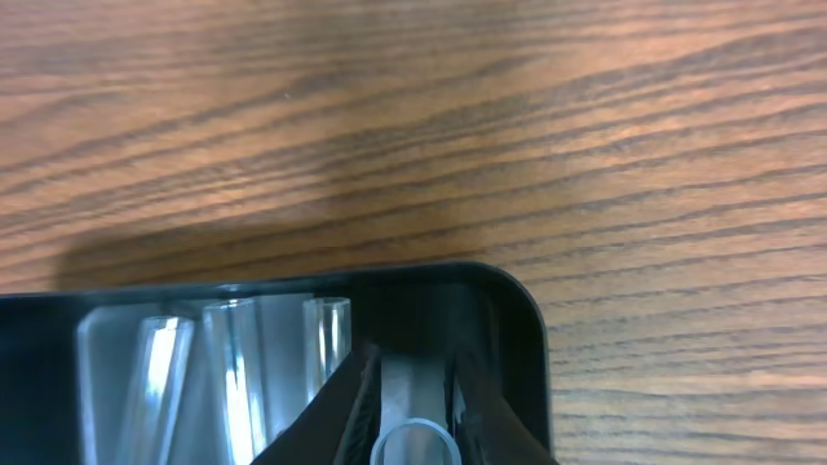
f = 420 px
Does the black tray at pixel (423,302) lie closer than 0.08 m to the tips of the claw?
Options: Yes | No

Yes

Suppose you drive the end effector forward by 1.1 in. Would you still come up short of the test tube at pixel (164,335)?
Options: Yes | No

Yes

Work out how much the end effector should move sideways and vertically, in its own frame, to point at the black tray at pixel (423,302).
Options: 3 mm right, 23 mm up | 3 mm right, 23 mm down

3 mm right, 23 mm down

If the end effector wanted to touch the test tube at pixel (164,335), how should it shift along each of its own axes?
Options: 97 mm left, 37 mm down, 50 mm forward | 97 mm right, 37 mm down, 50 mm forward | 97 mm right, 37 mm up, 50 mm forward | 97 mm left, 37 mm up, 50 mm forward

97 mm left, 37 mm down, 50 mm forward

